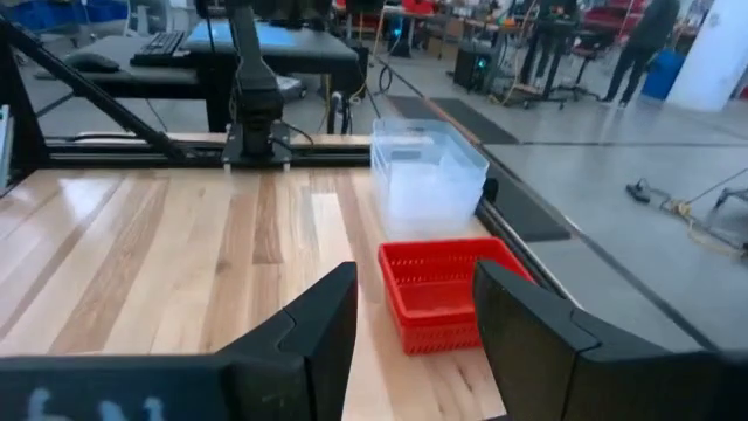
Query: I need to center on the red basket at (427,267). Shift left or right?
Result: Should be right.
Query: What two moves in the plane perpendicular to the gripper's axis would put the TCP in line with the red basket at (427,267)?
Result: It's 4.6 centimeters right and 16.4 centimeters down.
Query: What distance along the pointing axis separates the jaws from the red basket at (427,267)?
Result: The red basket at (427,267) is 31.2 centimeters ahead.
